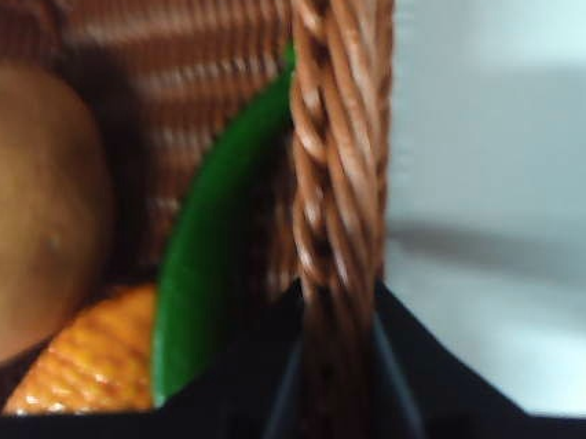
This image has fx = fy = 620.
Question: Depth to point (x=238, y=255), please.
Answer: 16.9 cm, roughly.

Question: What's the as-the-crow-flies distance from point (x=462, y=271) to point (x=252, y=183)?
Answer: The distance is about 6.5 cm.

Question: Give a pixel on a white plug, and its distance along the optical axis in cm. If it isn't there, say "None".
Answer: None

